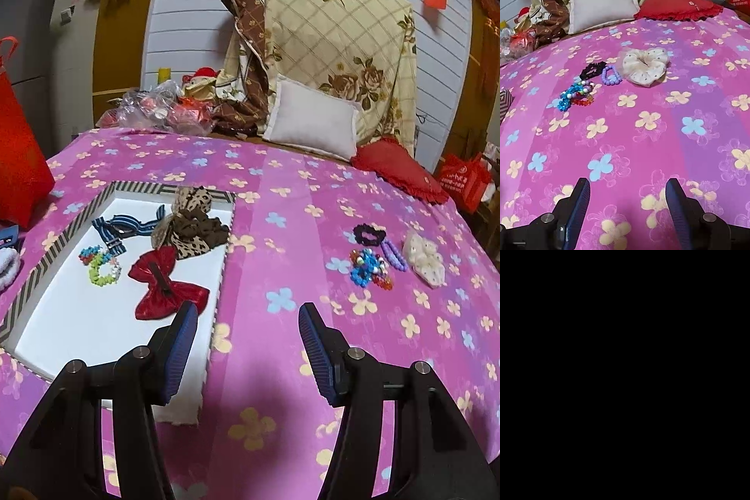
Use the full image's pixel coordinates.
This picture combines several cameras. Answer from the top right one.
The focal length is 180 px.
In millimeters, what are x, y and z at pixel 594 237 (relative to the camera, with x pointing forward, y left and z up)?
(173, 35, -126)

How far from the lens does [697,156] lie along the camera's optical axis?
0.712ft

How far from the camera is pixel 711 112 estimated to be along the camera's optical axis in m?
0.26

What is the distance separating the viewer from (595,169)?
238 millimetres

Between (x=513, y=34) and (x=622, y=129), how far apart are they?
111.6cm

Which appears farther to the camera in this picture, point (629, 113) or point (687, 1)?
point (687, 1)

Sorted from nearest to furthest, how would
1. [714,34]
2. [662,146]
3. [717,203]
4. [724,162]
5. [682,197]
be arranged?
[682,197]
[717,203]
[724,162]
[662,146]
[714,34]

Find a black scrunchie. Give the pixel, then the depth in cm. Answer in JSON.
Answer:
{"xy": [592, 70], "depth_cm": 43.1}

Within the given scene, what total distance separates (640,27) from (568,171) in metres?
0.59

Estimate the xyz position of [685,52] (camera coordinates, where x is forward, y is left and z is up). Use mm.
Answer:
(416, -154, 186)

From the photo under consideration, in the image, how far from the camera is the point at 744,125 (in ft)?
0.76

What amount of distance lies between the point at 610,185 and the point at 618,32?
23.19 inches

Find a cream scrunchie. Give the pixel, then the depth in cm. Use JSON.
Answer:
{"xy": [645, 66], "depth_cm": 34.9}

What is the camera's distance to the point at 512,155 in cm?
29.3

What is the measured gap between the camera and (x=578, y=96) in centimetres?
35.0

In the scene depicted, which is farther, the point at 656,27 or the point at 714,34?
the point at 656,27

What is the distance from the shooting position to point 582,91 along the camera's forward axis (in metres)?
0.35

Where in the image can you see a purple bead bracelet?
(611,77)

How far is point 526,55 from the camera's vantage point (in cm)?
75.8

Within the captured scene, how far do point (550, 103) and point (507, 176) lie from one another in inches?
7.32
